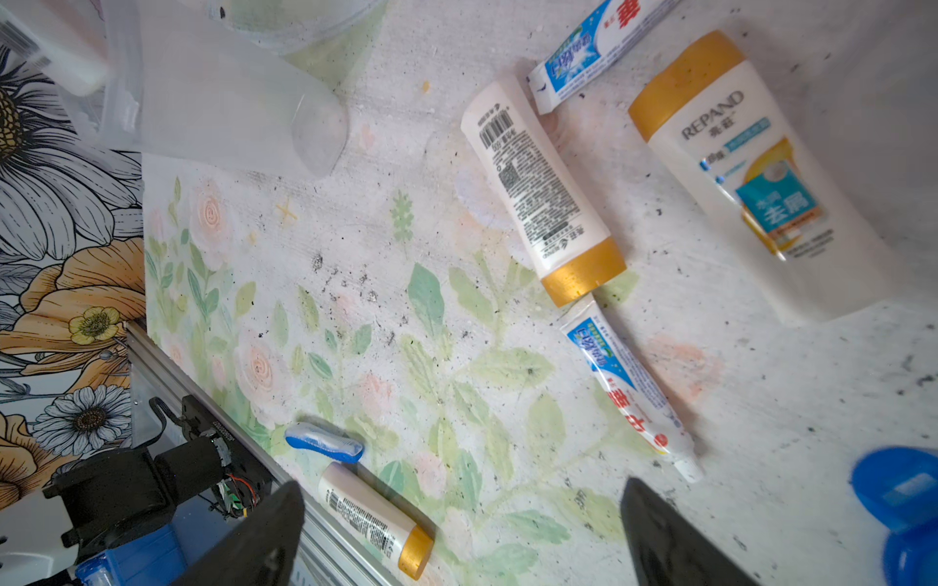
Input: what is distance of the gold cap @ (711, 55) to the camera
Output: Somewhere near 0.14 m.
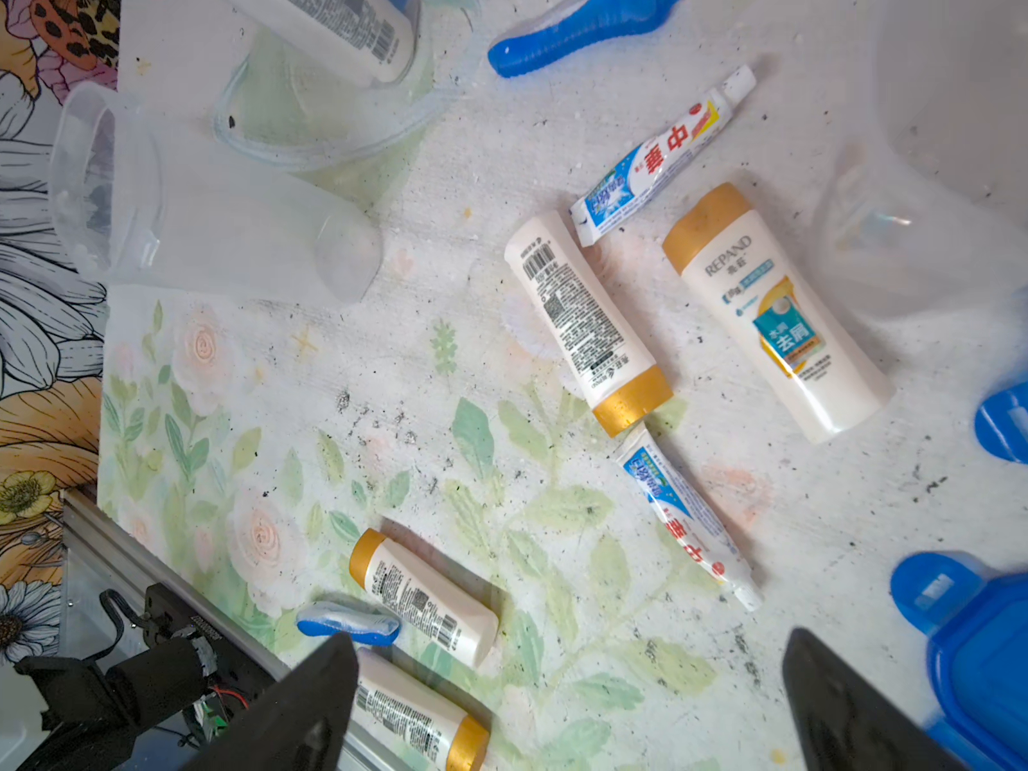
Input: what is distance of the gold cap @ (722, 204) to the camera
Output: Somewhere near 0.20 m.
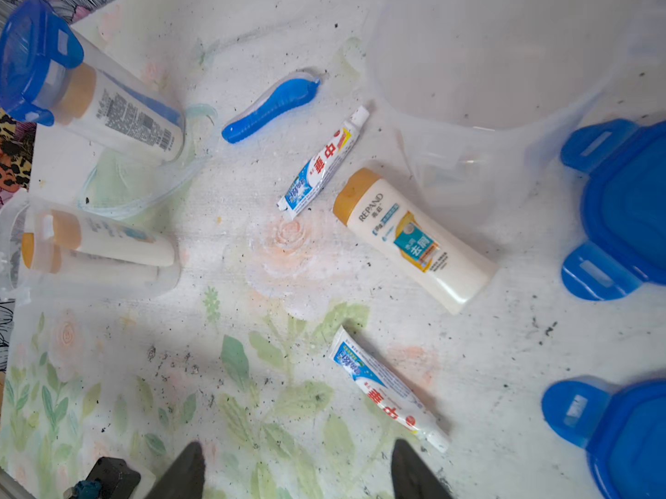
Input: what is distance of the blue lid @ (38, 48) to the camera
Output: Somewhere near 0.23 m.
